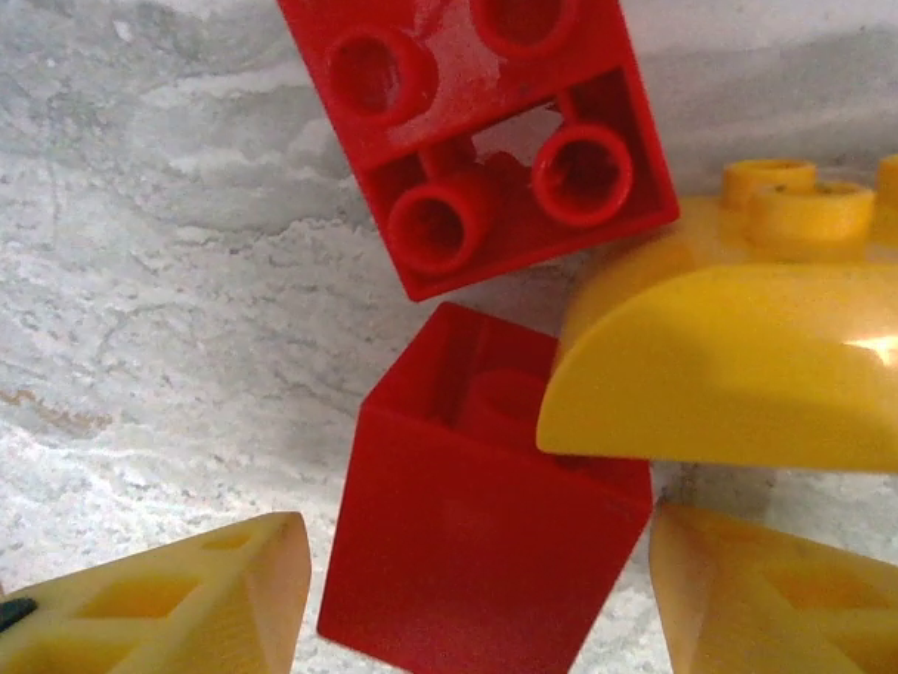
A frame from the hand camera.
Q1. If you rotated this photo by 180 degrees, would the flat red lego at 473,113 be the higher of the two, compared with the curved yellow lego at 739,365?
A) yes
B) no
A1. B

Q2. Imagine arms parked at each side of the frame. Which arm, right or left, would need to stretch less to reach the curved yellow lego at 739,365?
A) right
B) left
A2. A

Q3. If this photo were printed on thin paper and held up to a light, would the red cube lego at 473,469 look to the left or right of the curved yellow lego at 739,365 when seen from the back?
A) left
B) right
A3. B

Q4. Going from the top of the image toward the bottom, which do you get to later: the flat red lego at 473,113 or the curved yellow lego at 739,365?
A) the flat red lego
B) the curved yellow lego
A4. B

